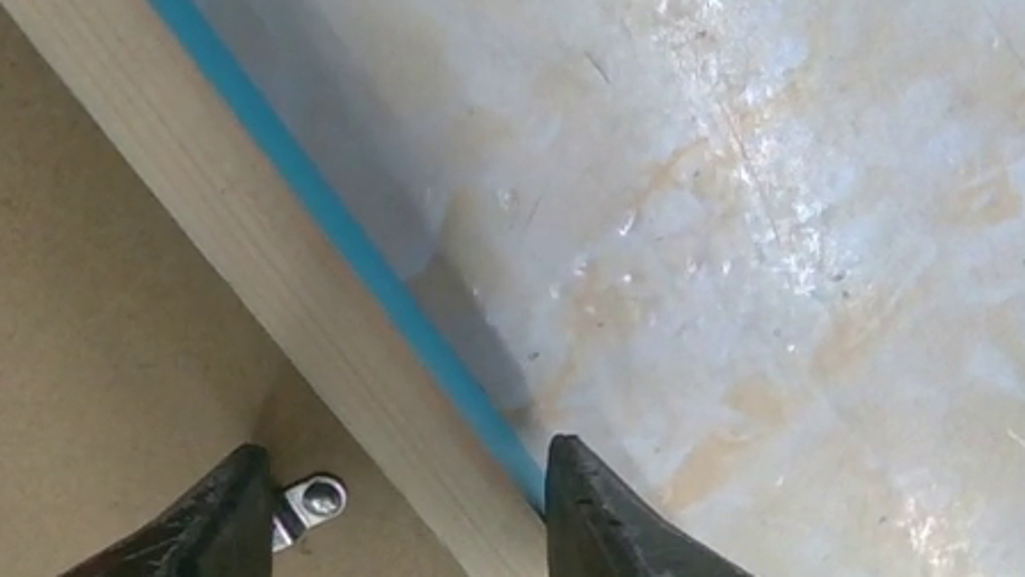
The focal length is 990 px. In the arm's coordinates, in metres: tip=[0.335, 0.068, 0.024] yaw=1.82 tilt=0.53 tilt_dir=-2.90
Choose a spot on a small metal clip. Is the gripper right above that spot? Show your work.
Small metal clip: at (316, 498)
Going straight down, the gripper lands at: (409, 459)
Error right in the picture ~ -0.015 m
Error up in the picture ~ -0.010 m
Picture right, in the arm's axes = (cos(yaw), sin(yaw)) = (cos(1.82), sin(1.82)) = (-0.247, 0.969)
Picture up, in the arm's axes = (-sin(yaw), cos(yaw)) = (-0.969, -0.247)
Move = error right * picture right + error up * picture up = -0.015 * (-0.247, 0.969) + (-0.010) * (-0.969, -0.247) = (0.013, -0.012) m
New position = tip + move = (0.335, 0.068) + (0.013, -0.012) = (0.348, 0.056) m
Length of the move = sqrt(0.013**2 + (-0.012)**2) = 0.018 m
Lined up (within 0.02 m)? 0.018 < 0.02, so yes
